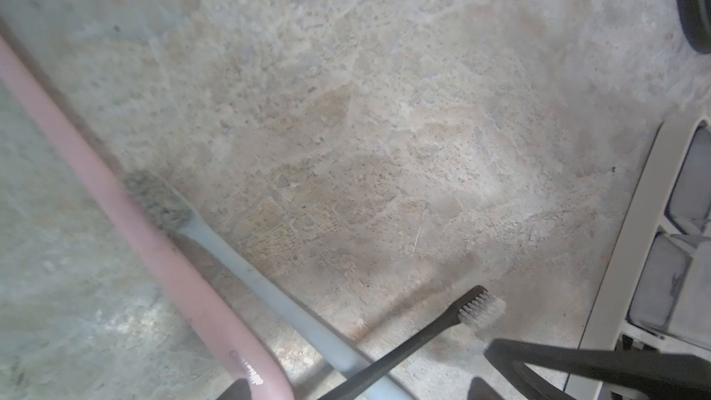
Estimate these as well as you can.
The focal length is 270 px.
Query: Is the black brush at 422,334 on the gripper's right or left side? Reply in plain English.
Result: The black brush at 422,334 lies to the gripper's right.
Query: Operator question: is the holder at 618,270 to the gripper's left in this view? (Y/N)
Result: N
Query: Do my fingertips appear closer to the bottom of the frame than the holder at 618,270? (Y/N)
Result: Y.
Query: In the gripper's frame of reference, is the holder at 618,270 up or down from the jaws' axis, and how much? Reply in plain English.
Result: The gripper's vertical error to the holder at 618,270, expressed in its own frame, is 0.026 metres down.
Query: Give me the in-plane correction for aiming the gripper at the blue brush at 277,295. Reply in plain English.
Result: Centering the claw on the blue brush at 277,295 means moving it 0.034 metres left and 0.016 metres up.
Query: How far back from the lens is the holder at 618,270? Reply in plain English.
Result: The holder at 618,270 has a depth from the camera of 0.199 metres.
